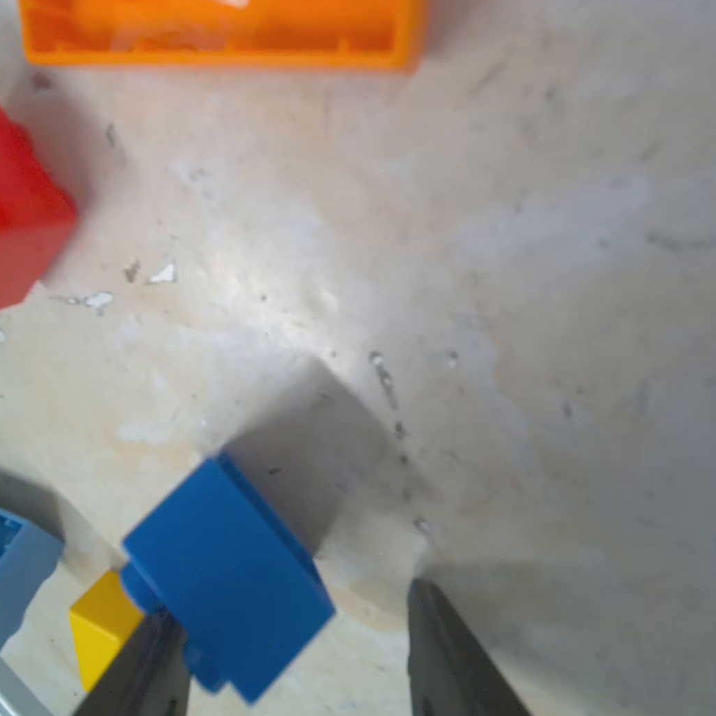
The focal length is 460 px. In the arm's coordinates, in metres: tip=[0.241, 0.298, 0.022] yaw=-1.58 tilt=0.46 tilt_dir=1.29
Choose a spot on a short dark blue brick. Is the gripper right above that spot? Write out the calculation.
Short dark blue brick: at (230, 573)
Spot straight below the gripper: (306, 596)
Gap right in the image ≈ -0.009 m
Gap up in the image ≈ 0.013 m
Image right, in the arm's axes = (cos(yaw), sin(yaw)) = (cos(-1.58), sin(-1.58)) = (-0.009, -1.000)
Image up, in the arm's axes = (-sin(yaw), cos(yaw)) = (1.000, -0.009)
Move = gap right · image right + gap up · image up = -0.009 · (-0.009, -1.000) + 0.013 · (1.000, -0.009) = (0.013, 0.009) m
Target = tip + move = (0.241, 0.298) + (0.013, 0.009) = (0.254, 0.307) m
Distance to move = √(0.013² + 0.009²) = 0.016 m
Lined up (within 0.02 m)? 0.016 < 0.02, so yes
